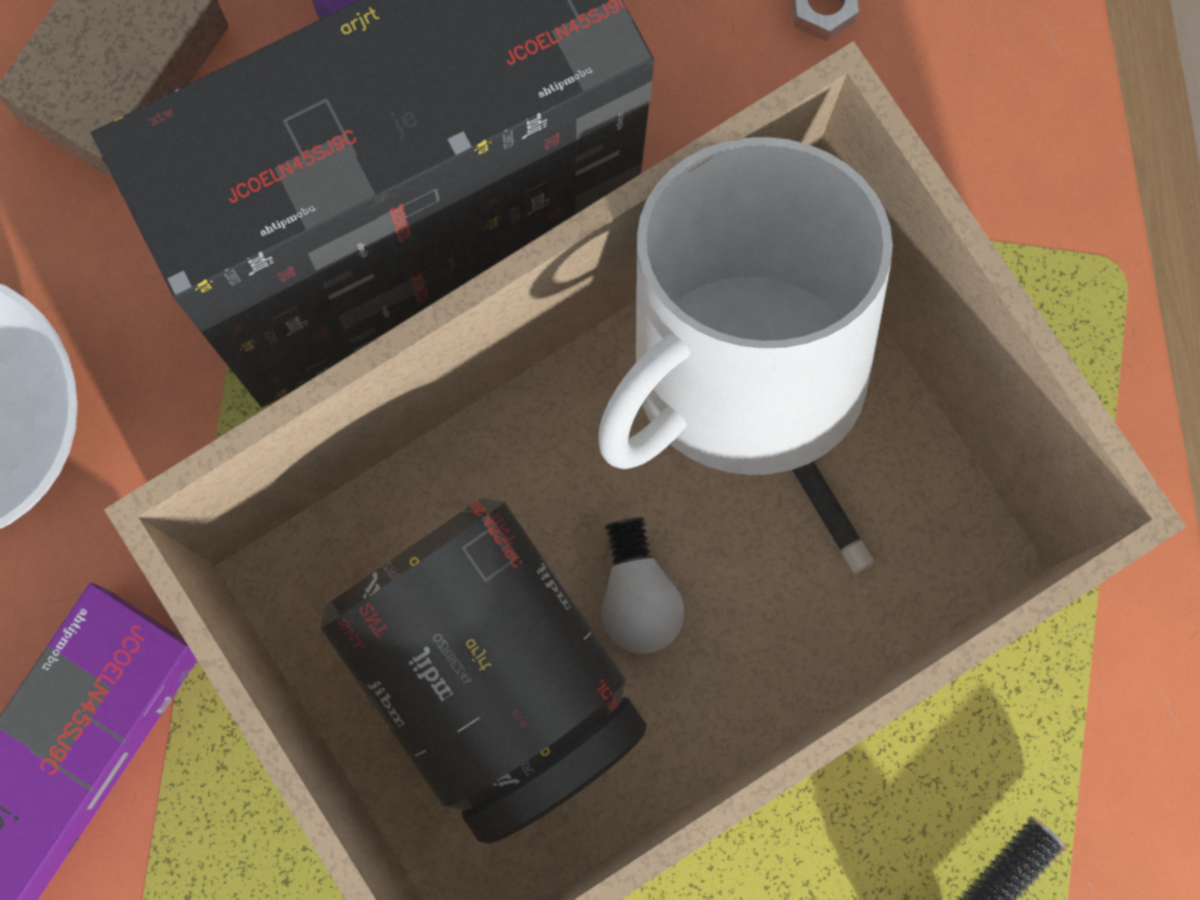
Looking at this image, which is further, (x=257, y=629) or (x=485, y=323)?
(x=257, y=629)

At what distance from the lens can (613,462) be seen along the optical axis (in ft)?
2.529

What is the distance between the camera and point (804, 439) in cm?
79.7

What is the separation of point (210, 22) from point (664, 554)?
28.6 cm

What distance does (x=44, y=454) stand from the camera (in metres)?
0.916

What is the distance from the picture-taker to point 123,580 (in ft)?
3.027

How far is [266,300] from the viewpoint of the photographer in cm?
78.2

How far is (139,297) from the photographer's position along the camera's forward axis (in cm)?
94.0

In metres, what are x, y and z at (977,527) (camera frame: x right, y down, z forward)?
(0.154, 0.032, 0.927)

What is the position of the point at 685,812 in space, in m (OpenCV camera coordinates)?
(0.032, 0.136, 0.852)

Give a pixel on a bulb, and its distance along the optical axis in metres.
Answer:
[638,593], 0.890 metres

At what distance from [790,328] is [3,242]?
0.337 meters

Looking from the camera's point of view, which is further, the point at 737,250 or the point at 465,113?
the point at 737,250

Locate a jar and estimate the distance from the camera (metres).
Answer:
(485, 671), 0.791 metres

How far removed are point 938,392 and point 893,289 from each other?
0.178 feet

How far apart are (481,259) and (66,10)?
0.201 m

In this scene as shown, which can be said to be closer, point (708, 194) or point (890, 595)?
point (708, 194)

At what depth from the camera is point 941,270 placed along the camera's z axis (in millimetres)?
817

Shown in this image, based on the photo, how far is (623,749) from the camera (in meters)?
0.806
